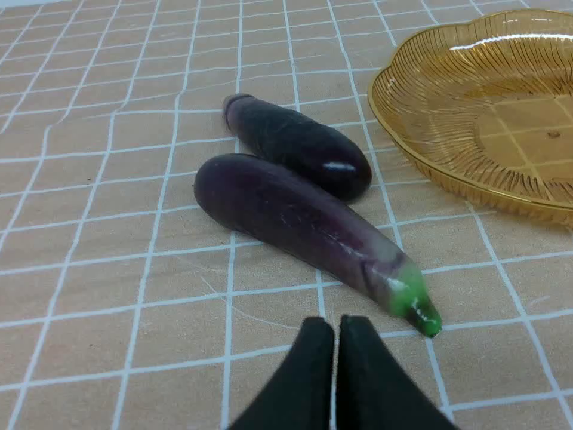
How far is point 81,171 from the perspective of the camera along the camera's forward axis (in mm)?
392

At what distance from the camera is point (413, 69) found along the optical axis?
0.40 metres

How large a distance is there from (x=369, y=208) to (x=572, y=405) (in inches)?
6.04

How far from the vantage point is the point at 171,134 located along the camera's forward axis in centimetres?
41.6

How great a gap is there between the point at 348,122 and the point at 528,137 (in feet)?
0.42

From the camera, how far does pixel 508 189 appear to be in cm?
31.5

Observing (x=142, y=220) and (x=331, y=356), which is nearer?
(x=331, y=356)

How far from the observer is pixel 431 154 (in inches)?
13.98

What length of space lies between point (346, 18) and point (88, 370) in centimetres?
41.7

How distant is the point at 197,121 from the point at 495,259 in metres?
0.25

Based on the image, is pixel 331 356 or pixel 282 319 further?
pixel 282 319

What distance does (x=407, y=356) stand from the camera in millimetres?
248

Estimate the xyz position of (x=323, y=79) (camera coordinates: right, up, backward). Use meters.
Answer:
(0.031, 0.115, -0.455)

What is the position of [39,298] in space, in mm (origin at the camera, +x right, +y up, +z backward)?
(-135, -46, -306)

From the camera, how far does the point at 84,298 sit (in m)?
0.30

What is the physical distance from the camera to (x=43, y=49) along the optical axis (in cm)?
55.6

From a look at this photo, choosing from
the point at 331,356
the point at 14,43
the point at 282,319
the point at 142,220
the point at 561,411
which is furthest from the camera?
the point at 14,43

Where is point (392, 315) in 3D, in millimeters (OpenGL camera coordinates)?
(53, -50, -265)

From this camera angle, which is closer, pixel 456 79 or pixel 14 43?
pixel 456 79

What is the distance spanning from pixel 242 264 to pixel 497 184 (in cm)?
16.0

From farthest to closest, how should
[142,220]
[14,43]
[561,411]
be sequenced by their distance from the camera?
[14,43]
[142,220]
[561,411]

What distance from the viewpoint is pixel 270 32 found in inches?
21.02

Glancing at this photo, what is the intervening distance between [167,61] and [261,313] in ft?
1.04
